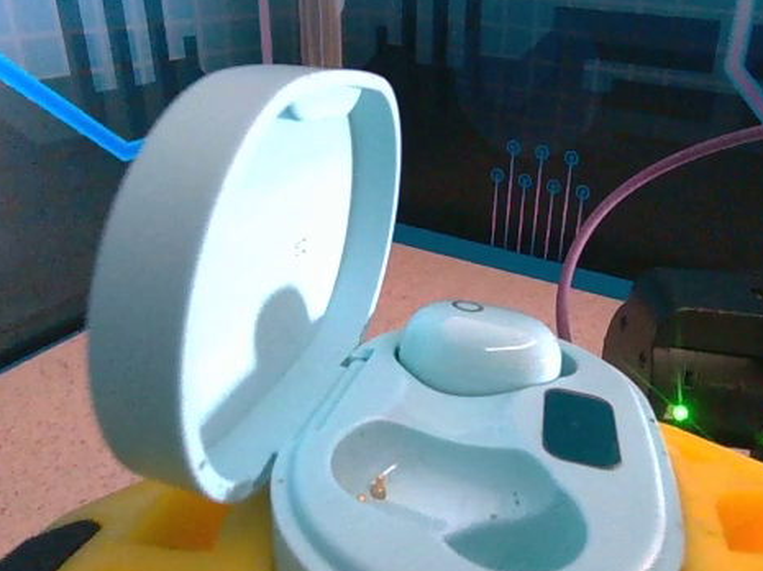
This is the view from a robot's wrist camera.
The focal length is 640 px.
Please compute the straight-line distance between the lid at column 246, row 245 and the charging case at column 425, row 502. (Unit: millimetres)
Approximately 31 mm.
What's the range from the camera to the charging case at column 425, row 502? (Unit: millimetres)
Approximately 60 mm.
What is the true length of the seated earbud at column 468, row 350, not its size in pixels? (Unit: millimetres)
Approximately 21 mm.
